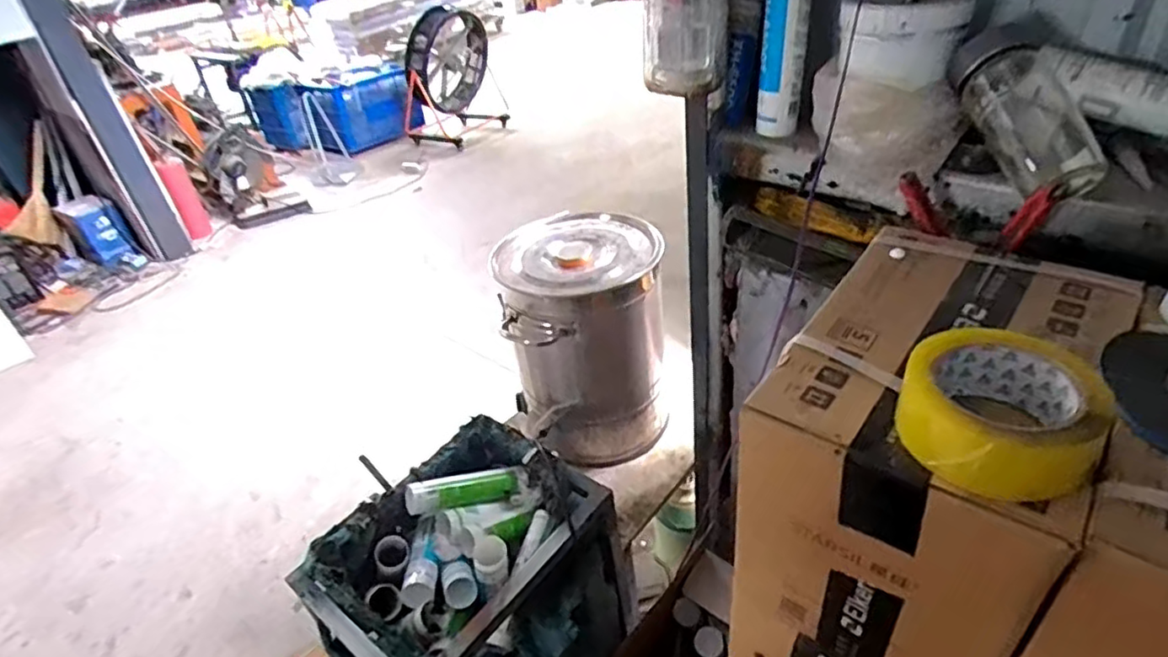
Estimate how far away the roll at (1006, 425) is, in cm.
40.7
